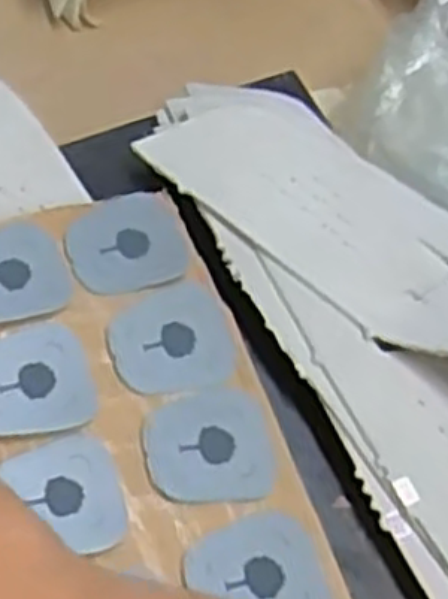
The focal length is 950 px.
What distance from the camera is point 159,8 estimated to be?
0.415 metres

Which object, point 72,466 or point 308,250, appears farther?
point 308,250

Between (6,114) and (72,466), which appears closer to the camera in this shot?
(72,466)

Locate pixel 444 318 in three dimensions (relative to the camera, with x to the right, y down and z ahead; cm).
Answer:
(6.8, 0.5, 31.3)

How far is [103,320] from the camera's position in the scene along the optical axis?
30.5 centimetres

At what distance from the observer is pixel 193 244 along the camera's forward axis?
329 mm

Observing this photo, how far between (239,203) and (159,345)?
0.060 meters

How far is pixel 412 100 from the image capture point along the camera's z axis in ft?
1.197

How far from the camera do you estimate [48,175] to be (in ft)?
1.065

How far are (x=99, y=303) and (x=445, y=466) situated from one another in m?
0.115

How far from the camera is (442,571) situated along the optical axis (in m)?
0.291

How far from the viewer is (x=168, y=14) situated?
414 millimetres

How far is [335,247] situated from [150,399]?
82mm

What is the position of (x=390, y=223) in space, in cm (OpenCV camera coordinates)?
(5.7, -2.7, 33.5)

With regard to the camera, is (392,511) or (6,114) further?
(6,114)

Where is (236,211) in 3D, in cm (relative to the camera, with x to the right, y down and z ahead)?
(0.4, -3.1, 33.0)

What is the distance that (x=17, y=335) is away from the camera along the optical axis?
29.6 centimetres

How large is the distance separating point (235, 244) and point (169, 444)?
0.241 ft

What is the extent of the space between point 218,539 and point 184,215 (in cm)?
10.8

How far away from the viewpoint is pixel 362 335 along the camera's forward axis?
31.3cm

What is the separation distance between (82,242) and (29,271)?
0.82 inches
